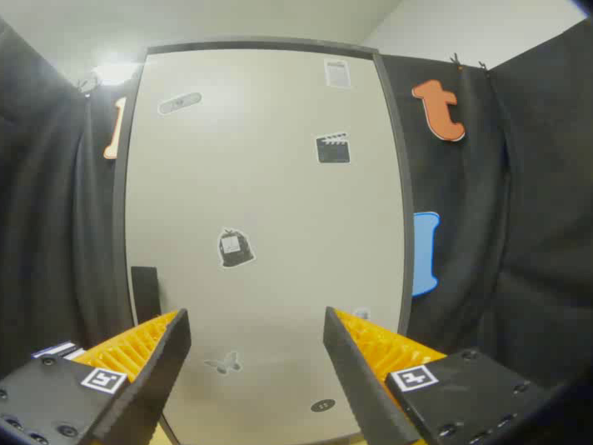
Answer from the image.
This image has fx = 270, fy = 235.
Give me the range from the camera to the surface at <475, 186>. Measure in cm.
The depth is 80 cm.
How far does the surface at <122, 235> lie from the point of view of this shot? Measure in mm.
Somewhere near 282 mm.
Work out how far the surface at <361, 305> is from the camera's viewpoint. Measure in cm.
About 33 cm from the camera.
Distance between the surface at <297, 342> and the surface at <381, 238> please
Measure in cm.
Around 18 cm.
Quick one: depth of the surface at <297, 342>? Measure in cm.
About 31 cm.
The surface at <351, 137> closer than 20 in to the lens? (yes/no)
Yes
